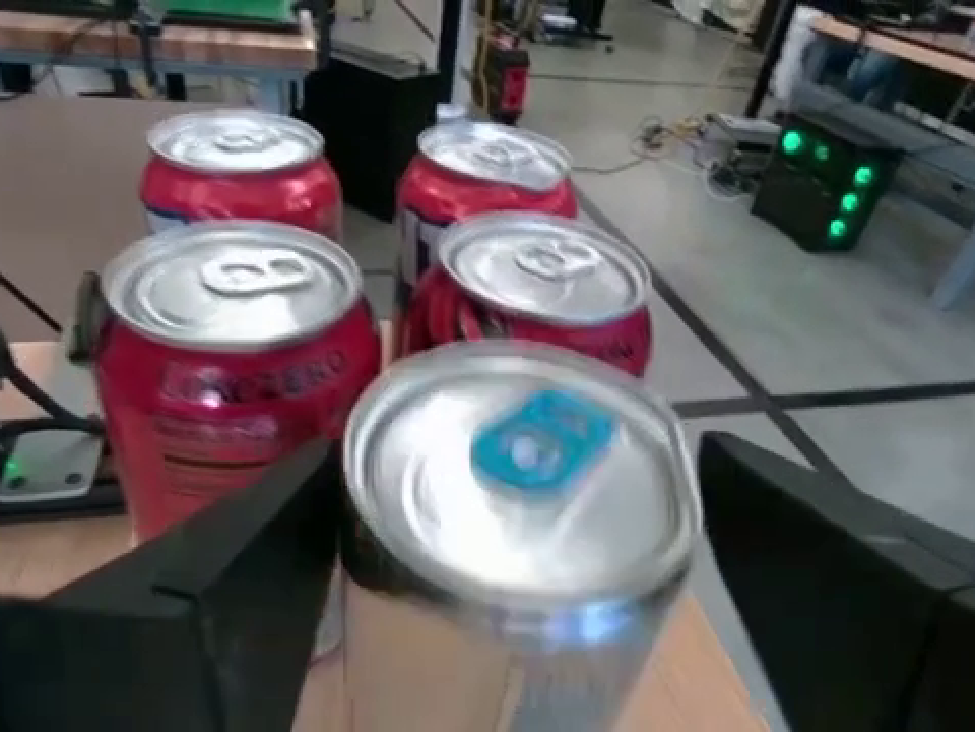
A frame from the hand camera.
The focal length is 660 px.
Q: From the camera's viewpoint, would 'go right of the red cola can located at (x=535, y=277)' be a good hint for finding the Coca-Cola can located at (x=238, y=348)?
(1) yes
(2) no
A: (2)
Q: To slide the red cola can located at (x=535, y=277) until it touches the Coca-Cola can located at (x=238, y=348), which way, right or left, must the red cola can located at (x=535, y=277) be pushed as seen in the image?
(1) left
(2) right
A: (1)
